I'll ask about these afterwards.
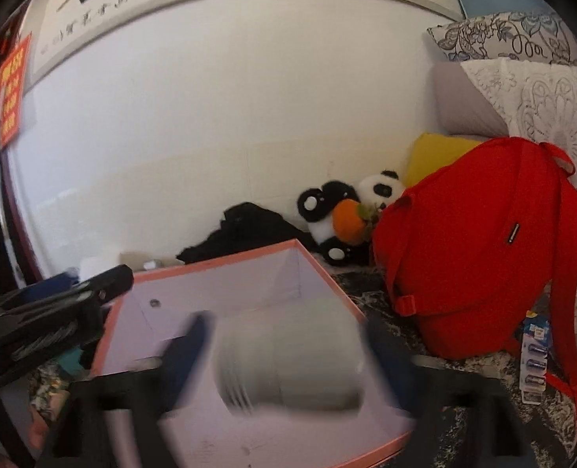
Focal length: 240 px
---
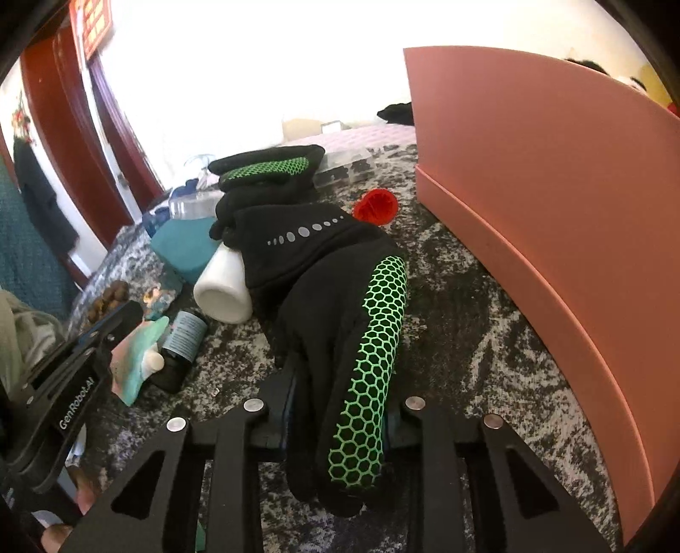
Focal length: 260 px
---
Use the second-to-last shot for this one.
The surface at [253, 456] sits 18.9 centimeters from the camera.
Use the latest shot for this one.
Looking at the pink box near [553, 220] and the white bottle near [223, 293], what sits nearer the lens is the pink box.
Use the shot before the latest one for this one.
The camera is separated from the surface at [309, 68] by 56.1 centimeters.
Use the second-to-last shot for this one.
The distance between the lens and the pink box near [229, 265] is 38.5 centimeters.
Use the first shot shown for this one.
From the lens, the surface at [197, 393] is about 27.3 centimeters away.
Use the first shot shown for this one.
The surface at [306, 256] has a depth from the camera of 37.2 centimeters.
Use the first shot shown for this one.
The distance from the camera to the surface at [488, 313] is 24.8 centimeters.
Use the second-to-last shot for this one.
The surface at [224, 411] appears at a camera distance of 24.8 centimeters.
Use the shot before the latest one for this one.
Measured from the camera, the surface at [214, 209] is 69.3 centimeters away.
